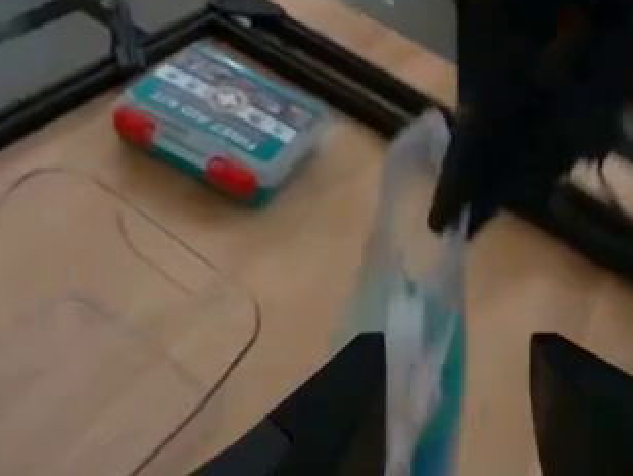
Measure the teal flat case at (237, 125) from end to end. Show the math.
Actual size ≈ 15.3 cm
Opposite edges: (142, 75), (304, 161)
Size in the image = √((304 − 142)² + (161 − 75)²) = 183 px
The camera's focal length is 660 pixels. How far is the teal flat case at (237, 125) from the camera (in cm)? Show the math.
Distance = focal length × actual size ÷ size in the image = 660 × 15.3 ÷ 183 = 55.2 cm
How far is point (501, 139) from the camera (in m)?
0.184
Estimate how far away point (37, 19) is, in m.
1.831
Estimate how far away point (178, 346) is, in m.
0.457
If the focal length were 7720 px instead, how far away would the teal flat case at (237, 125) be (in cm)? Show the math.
Distance = focal length × actual size ÷ size in the image = 7720 × 15.3 ÷ 183 = 645.4 cm
